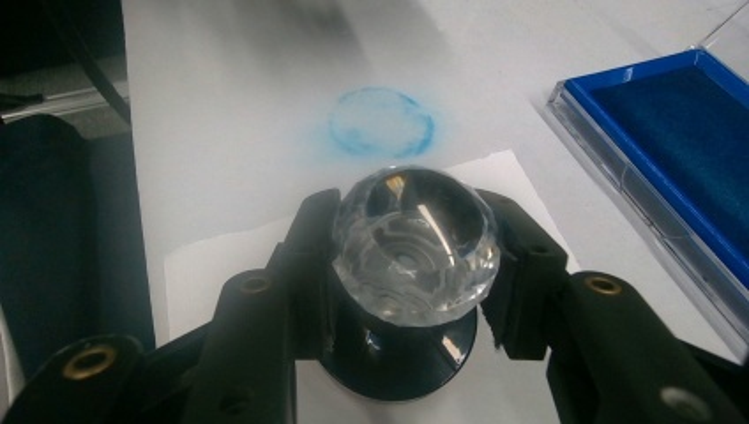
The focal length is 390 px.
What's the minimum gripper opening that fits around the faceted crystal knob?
It measures about 3.5 cm.

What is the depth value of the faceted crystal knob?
That's 8.6 cm.

